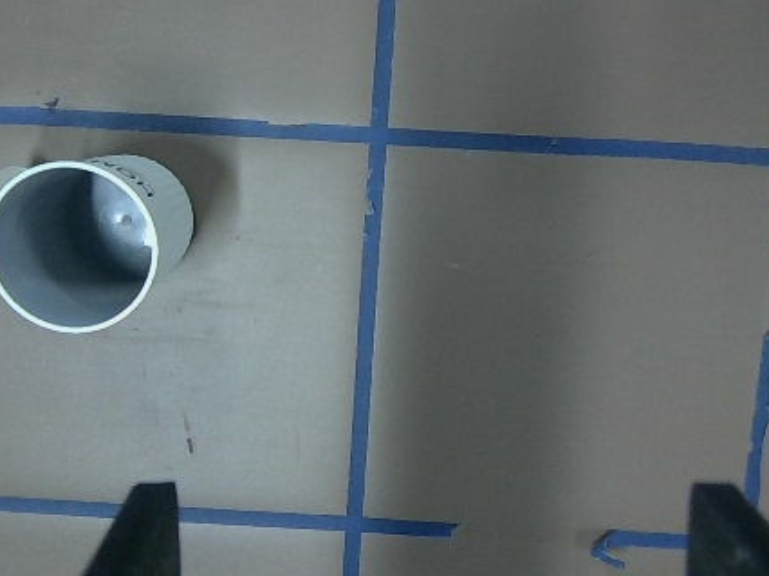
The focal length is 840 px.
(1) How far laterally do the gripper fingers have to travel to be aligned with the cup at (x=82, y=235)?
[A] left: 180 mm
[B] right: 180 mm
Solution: A
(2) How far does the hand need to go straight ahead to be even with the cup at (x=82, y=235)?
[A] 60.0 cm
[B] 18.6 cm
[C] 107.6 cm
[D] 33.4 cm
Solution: D
